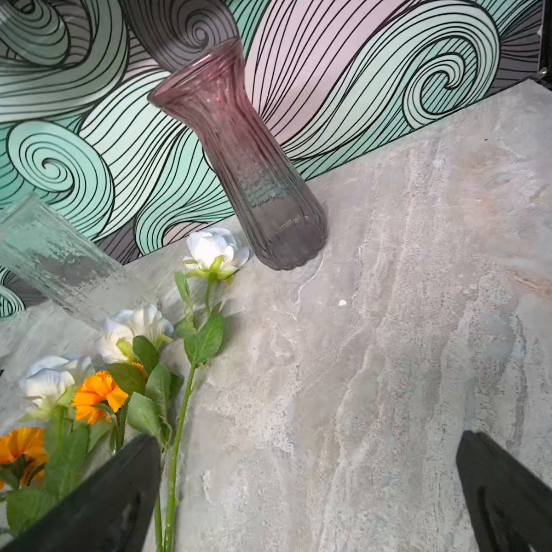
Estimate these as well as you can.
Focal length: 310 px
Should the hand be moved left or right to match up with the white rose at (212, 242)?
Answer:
In this image, the white rose at (212, 242) sits on the gripper's left.
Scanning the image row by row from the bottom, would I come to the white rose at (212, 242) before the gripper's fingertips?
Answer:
No.
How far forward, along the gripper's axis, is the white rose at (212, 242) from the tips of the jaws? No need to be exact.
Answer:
Along the gripper's pointing direction, the white rose at (212, 242) lies ahead of the fingertips by 32 cm.
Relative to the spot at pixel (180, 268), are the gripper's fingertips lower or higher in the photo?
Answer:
The gripper's fingertips are lower in the photo.
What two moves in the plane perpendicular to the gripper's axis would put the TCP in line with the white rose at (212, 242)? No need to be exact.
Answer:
To line the gripper up with the white rose at (212, 242) in its own frame, it should move 12 cm to the left and 6 cm down.
